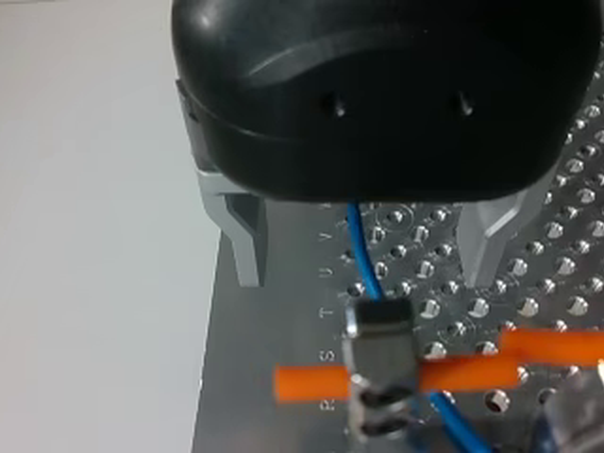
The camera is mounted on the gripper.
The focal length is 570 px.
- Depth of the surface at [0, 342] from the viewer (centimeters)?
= 27.2
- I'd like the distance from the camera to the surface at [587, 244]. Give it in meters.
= 0.251
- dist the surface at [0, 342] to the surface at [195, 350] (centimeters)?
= 9.4
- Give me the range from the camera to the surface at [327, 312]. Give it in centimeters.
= 23.9
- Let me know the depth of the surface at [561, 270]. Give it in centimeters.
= 24.3
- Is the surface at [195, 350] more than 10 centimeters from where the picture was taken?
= yes
